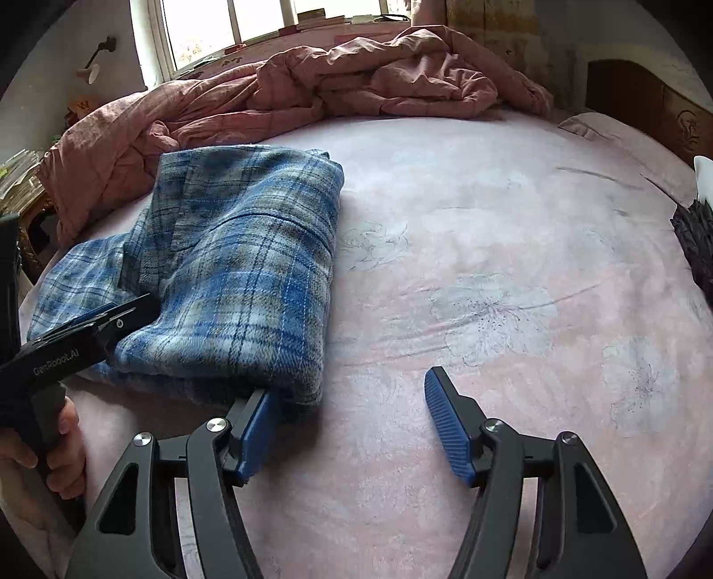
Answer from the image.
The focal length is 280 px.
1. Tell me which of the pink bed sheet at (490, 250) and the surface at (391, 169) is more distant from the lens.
surface at (391, 169)
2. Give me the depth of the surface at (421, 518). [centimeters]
8.0
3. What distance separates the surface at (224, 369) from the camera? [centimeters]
9.8
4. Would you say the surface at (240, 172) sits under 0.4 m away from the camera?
yes
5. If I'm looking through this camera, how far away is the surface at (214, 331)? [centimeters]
10.6
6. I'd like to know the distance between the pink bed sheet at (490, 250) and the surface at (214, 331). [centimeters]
18.8
